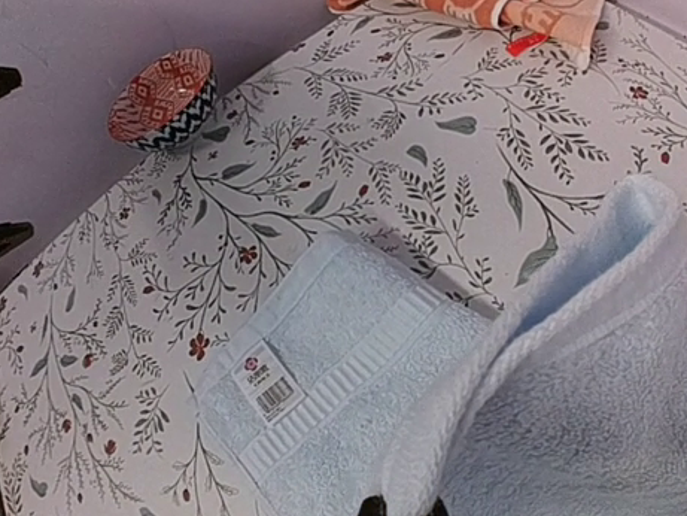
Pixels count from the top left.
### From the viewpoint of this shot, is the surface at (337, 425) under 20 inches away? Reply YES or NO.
YES

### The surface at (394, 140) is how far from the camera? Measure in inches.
Around 14.9 inches

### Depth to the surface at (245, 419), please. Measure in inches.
Around 11.8 inches

